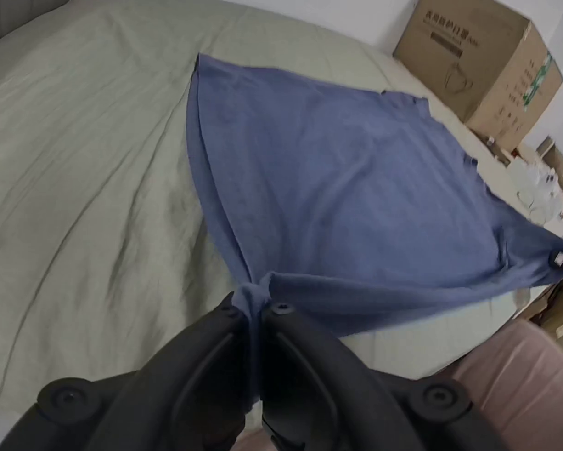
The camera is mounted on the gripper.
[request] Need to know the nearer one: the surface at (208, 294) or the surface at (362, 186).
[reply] Depth-wise, of the surface at (208, 294) and the surface at (362, 186), the nearer is the surface at (208, 294).
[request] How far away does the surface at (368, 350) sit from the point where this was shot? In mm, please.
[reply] By my estimate, the surface at (368, 350) is 222 mm from the camera.
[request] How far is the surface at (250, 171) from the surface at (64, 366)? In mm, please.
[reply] The distance separating the surface at (250, 171) and the surface at (64, 366) is roughly 250 mm.
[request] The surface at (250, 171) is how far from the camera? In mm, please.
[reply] Looking through the camera, the surface at (250, 171) is about 274 mm away.
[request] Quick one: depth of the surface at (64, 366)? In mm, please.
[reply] The surface at (64, 366) appears at a camera distance of 125 mm.
